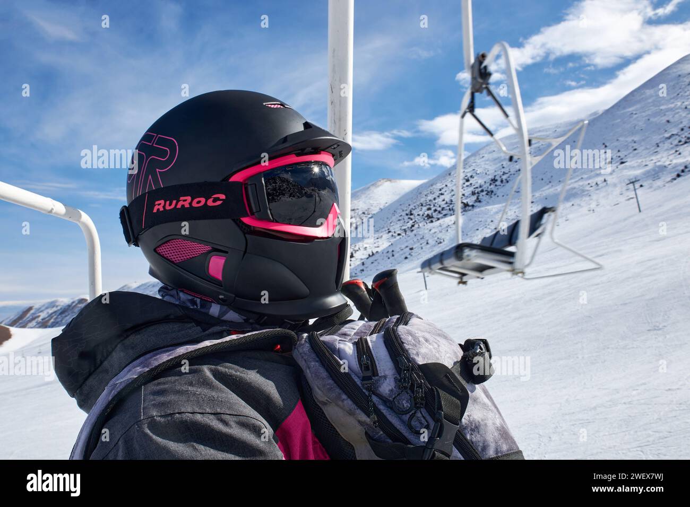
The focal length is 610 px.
Of the backpack at pixel (400, 392) and the black ski helmet at pixel (240, 210), which lies nearer to the camera?
A. the black ski helmet
B. the backpack
B. the backpack
What's the distance between the backpack at pixel (400, 392) and the black ski helmet at pixel (240, 210)?
A. 0.334 meters
B. 0.737 meters
C. 0.496 meters
A. 0.334 meters
The ski jacket at pixel (183, 391) and the person wearing helmet at pixel (215, 289): which of them is farther from the lens?
A. the ski jacket
B. the person wearing helmet
B. the person wearing helmet
